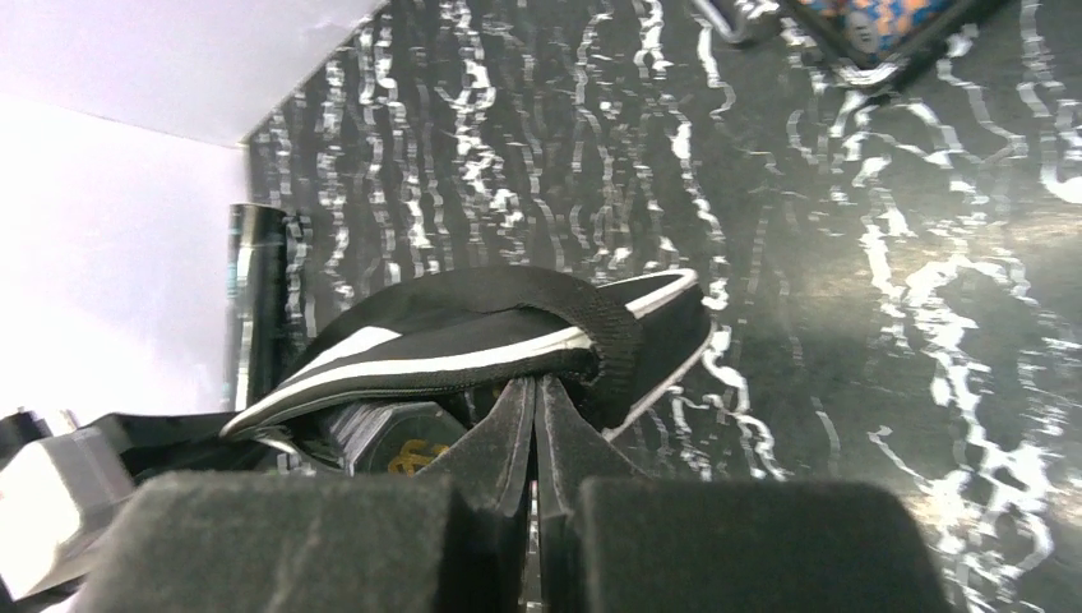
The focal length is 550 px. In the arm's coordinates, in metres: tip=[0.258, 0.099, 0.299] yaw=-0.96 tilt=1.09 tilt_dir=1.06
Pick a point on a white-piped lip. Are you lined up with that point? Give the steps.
White-piped lip: at (569, 339)
Going straight down, the gripper lands at: (810, 365)
Error right in the picture ≈ 0.011 m, after correcting for the viewing angle (in raw pixels, the point is left of the landing spot)
Error up in the picture ≈ 0.012 m
Picture right, in the arm's axes = (cos(yaw), sin(yaw)) = (cos(-0.96), sin(-0.96)) = (0.574, -0.819)
Picture up, in the arm's axes = (-sin(yaw), cos(yaw)) = (0.819, 0.574)
Move = error right × picture right + error up × picture up = 0.011 × (0.574, -0.819) + 0.012 × (0.819, 0.574) = (0.016, -0.002) m
Goal = tip + move = (0.258, 0.099) + (0.016, -0.002) = (0.274, 0.097) m
Distance to move = √(0.016² + (-0.002)²) = 0.016 m
Lined up (within 0.02 m)? 0.016 < 0.02, so yes
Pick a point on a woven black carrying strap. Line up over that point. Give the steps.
Woven black carrying strap: at (610, 325)
Going straight down, the gripper lands at: (810, 365)
Error right in the picture ≈ 0.019 m, after correcting for the viewing angle (in raw pixels, the point is left of the landing spot)
Error up in the picture ≈ 0.016 m
Picture right, in the arm's axes = (cos(yaw), sin(yaw)) = (cos(-0.96), sin(-0.96)) = (0.574, -0.819)
Picture up, in the arm's axes = (-sin(yaw), cos(yaw)) = (0.819, 0.574)
Move = error right × picture right + error up × picture up = 0.019 × (0.574, -0.819) + 0.016 × (0.819, 0.574) = (0.024, -0.006) m
Goal = tip + move = (0.258, 0.099) + (0.024, -0.006) = (0.282, 0.093) m
Distance to move = √(0.024² + (-0.006)²) = 0.025 m
Lined up before moving (within 0.02 m)? 0.025 ≥ 0.02, so no
